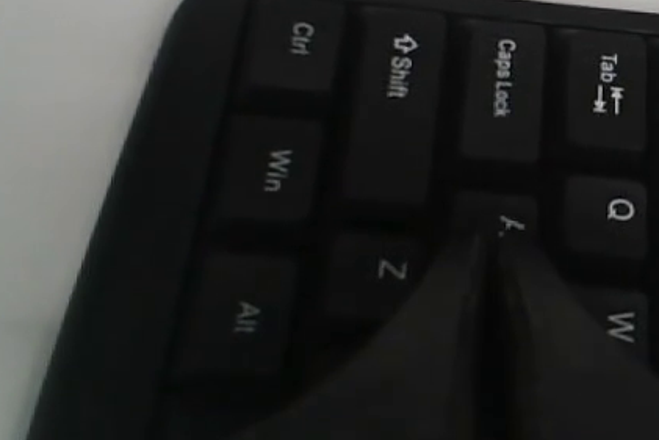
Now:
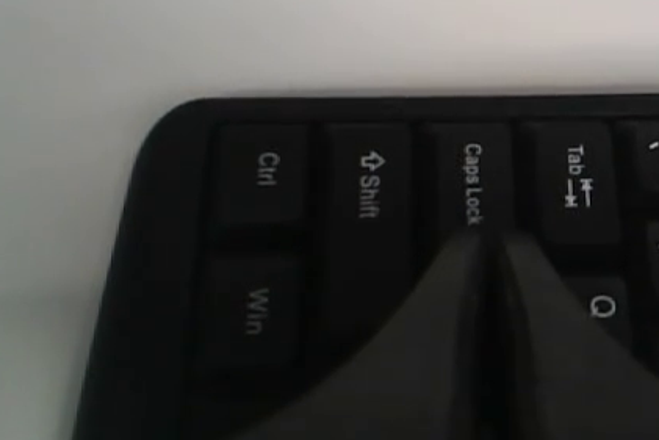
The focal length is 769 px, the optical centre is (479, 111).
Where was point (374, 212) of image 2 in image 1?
[403, 92]
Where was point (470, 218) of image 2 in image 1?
[497, 110]
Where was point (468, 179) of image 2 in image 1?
[499, 73]
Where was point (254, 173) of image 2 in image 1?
[288, 40]
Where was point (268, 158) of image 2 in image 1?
[302, 28]
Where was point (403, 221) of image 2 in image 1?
[430, 104]
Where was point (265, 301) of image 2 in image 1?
[286, 162]
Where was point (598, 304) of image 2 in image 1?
[617, 207]
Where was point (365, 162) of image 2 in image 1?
[398, 43]
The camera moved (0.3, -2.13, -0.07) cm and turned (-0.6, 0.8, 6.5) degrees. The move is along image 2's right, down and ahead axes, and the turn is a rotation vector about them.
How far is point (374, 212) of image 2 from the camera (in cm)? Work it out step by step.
Match in image 1: (403, 92)
Lens distortion: small
Without the rotation = (403, 92) rotated by (0.6, -0.8, -6.5) degrees = (390, 93)
Shift in y = 93 − 212 = -119 px
Pixels from centre = 93 − 111 = -18 px
Depth = (focal length × move down − pixels from centre × move ahead) ÷ shift = (769 × (-2.13) − (-18) × (-0.07)) ÷ (-119) = (-1637.97 − 1.26) ÷ (-119) = -1639.23 ÷ (-119) = 13.8 cm
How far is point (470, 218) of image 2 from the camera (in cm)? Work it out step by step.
Match in image 1: (497, 110)
Lens distortion: small
Without the rotation = (497, 110) rotated by (0.6, -0.8, -6.5) degrees = (486, 101)
Shift in y = 101 − 218 = -117 px
Pixels from centre = 101 − 111 = -10 px
Depth = (focal length × move down − pixels from centre × move ahead) ÷ shift = (769 × (-2.13) − (-10) × (-0.07)) ÷ (-117) = (-1637.97 − 0.7) ÷ (-117) = -1638.67 ÷ (-117) = 14.0 cm
